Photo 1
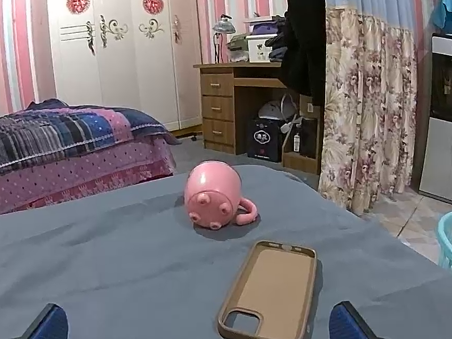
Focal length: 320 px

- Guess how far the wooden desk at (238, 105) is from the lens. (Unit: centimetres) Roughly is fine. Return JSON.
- {"answer_cm": 238}
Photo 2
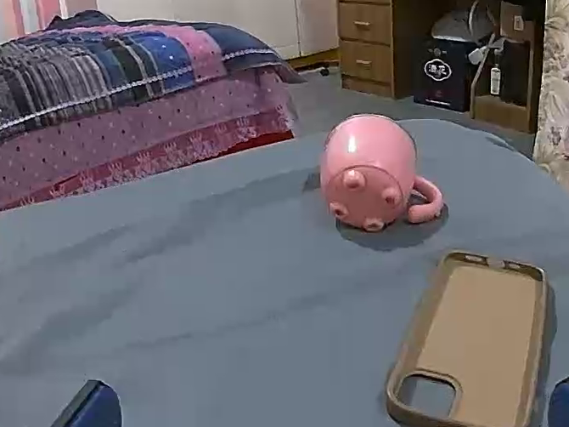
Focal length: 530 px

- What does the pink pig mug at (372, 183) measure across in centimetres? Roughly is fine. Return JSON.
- {"answer_cm": 8}
